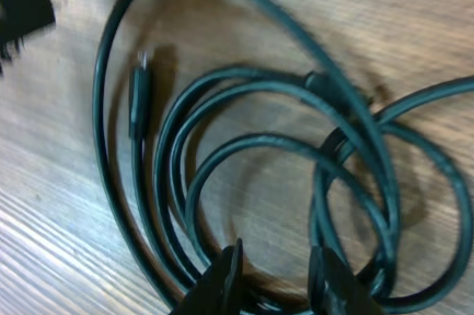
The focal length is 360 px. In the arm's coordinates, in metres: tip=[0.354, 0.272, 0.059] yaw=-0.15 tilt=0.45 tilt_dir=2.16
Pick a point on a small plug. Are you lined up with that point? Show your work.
Small plug: pixel (141, 76)
Spot straight below the gripper: (325, 200)
Offset right in the picture ≈ -0.094 m
Offset up in the picture ≈ 0.056 m
Picture right, in the arm's axes = (cos(yaw), sin(yaw)) = (cos(-0.15), sin(-0.15)) = (0.989, -0.149)
Picture up, in the arm's axes = (-sin(yaw), cos(yaw)) = (0.149, 0.989)
Move = offset right * picture right + offset up * picture up = -0.094 * (0.989, -0.149) + 0.056 * (0.149, 0.989) = (-0.085, 0.069) m
Target = tip + move = (0.354, 0.272) + (-0.085, 0.069) = (0.269, 0.341) m
Distance to move = sqrt((-0.085)^2 + 0.069^2) = 0.109 m
Lined up (within 0.02 m)? 0.109 >= 0.02, so no
